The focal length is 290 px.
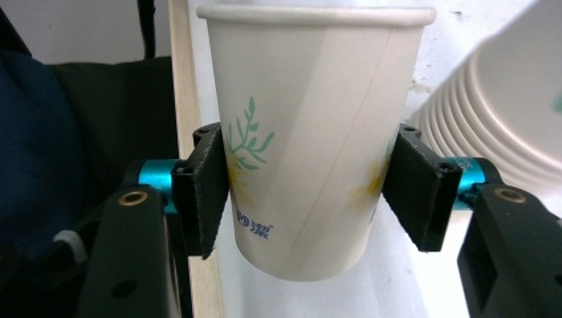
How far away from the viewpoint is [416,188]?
0.078m

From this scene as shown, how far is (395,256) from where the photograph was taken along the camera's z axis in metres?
0.176

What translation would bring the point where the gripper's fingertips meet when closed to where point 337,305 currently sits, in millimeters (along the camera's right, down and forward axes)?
(23, 76, 49)

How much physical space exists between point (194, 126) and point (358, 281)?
0.145 metres

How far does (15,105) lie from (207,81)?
0.554ft

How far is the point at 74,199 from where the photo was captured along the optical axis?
0.264 metres

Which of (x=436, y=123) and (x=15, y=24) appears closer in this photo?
(x=436, y=123)

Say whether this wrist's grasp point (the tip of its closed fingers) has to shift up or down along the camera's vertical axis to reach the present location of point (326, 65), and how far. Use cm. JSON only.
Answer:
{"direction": "up", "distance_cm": 2.6}

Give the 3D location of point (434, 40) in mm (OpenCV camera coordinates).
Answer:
(141, -109, 263)

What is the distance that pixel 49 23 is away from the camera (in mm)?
1022

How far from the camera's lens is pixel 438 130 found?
5.42 inches

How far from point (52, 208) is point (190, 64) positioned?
16.7cm

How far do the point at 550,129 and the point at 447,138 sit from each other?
0.127 ft

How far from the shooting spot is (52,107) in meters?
0.274

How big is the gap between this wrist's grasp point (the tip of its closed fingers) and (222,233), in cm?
8.3

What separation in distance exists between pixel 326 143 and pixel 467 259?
0.047 meters

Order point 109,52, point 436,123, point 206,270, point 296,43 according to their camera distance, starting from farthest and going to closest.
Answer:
point 109,52
point 206,270
point 436,123
point 296,43

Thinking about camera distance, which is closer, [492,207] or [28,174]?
[492,207]

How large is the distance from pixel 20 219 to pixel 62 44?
3.457ft

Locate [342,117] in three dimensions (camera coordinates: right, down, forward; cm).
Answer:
(1.4, -1.0, 6.7)

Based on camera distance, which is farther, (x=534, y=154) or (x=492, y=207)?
(x=534, y=154)

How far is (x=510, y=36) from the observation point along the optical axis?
106mm

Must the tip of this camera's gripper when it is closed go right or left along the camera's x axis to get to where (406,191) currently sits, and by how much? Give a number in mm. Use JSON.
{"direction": "right", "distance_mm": 28}

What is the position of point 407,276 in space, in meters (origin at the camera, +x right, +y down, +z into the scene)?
(0.076, 0.071, 0.172)

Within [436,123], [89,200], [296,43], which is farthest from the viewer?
[89,200]

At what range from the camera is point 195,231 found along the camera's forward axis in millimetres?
75

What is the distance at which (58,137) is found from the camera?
10.45 inches
